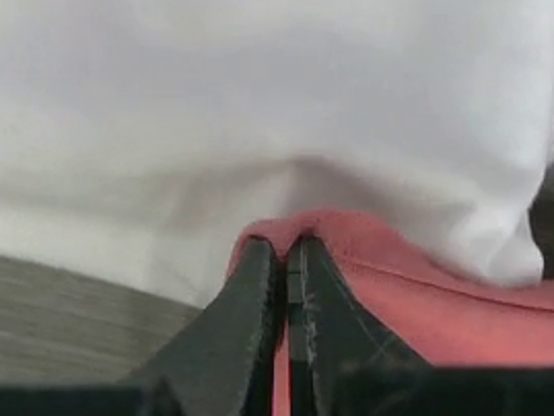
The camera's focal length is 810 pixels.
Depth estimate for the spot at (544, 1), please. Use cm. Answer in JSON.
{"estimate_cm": 17.3}
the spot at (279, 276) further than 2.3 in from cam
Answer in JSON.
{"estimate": true}
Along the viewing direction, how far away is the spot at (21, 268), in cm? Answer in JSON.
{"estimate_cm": 24.1}
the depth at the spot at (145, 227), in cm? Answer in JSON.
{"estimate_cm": 20.1}
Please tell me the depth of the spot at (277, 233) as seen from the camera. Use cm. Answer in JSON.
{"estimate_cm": 17.2}
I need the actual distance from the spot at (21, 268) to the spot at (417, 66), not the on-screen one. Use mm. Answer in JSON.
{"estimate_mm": 134}
